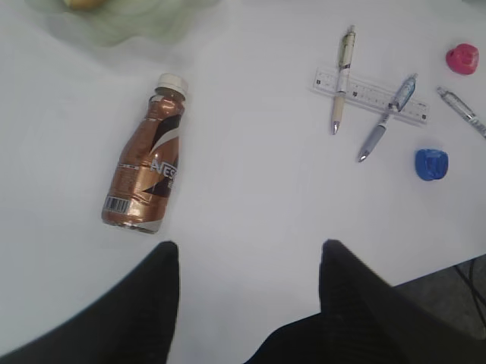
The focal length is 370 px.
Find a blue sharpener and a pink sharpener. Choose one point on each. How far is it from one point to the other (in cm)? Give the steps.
Blue sharpener: at (431, 163), depth ~ 46.9 cm
Pink sharpener: at (462, 58), depth ~ 50.2 cm
Difference across the image ~ 15.2 cm
Depth difference = 50.2 - 46.9 = 3.3 cm
Total distance = sqrt(difference across the image**2 + depth difference**2) = sqrt(15.2**2 + 3.3**2) = 15.6 cm
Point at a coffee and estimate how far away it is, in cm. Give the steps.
Position in the image: (149, 164)
Edge pixels: (128, 227), (171, 79)
Size in the image = sqrt((171 - 128)**2 + (227 - 79)**2) = 154 px
Real size ~ 15.6 cm
Depth = focal length * real size / size in the image = 370 * 15.6 / 154 = 37.5 cm
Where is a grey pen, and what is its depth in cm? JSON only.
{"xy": [460, 111], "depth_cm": 50.4}
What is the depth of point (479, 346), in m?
0.066
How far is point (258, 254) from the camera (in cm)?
42.4
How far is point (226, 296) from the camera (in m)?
0.410
